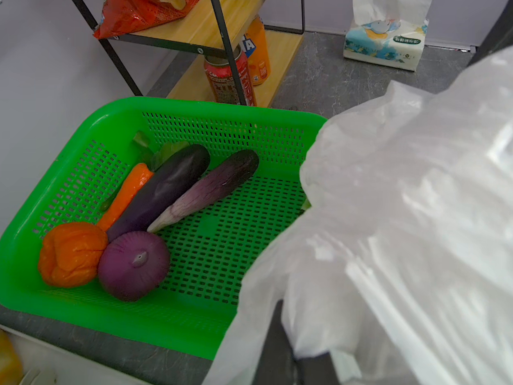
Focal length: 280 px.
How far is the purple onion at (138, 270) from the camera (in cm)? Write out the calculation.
Physical span ≈ 7.0 cm
Edges: (114, 240), (153, 288)
Apparent span = √((153 - 114)² + (288 - 240)²) = 62 px
Depth = focal length · physical span / apparent span = 280 · 7.0 / 62 = 31.6 cm
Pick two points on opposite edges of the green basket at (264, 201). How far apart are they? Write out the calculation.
Physical span ≈ 26.5 cm
Edges: (121, 336), (181, 101)
Apparent span = √((181 - 121)² + (336 - 101)²) = 243 px
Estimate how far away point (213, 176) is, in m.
0.387
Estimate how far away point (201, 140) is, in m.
0.423
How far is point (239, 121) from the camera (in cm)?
37.9
